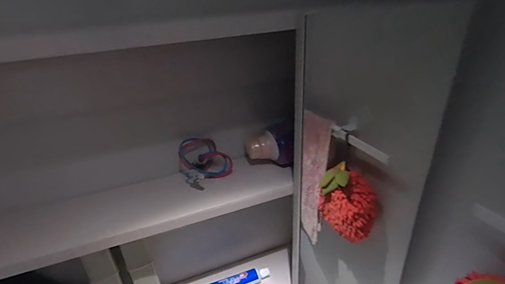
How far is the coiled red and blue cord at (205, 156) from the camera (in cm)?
47.8
